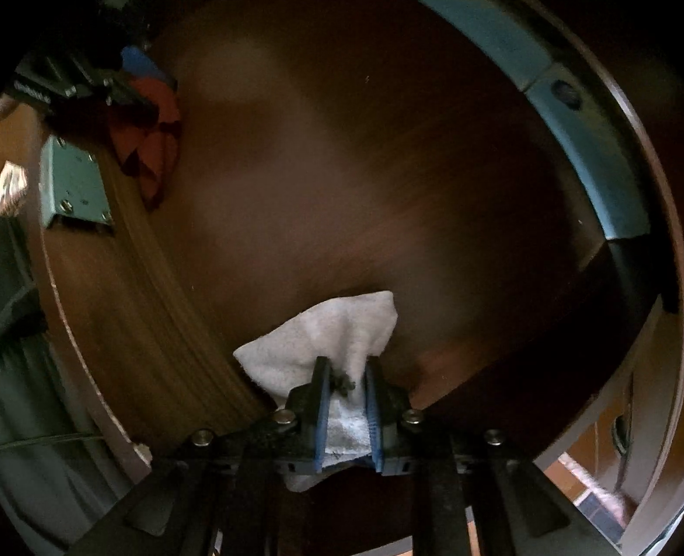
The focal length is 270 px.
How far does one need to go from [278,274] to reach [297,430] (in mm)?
79

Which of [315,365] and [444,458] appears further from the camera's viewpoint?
[315,365]

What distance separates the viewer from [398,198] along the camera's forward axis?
0.124 meters

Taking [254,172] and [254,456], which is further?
[254,172]

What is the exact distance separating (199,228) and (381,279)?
0.103 meters

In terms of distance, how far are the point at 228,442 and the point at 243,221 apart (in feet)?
0.343

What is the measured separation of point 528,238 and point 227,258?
6.39 inches

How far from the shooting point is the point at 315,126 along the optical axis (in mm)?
122

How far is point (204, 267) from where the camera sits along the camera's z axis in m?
0.133

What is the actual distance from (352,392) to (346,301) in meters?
0.043

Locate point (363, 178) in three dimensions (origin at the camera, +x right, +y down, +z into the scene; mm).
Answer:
(10, -49, 124)

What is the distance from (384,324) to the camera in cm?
12.4

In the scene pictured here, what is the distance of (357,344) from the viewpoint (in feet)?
0.399

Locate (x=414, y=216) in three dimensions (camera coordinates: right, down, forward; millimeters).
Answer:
(35, -30, 124)

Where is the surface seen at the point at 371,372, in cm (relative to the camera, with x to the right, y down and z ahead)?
(1.3, 4.2, 11.3)

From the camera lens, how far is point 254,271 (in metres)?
0.133

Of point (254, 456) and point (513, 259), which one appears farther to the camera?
point (513, 259)

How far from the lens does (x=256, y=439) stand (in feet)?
0.223

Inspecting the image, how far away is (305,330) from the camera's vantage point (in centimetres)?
12.4

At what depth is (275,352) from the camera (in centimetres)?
12.3

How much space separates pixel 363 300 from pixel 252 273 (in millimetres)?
59
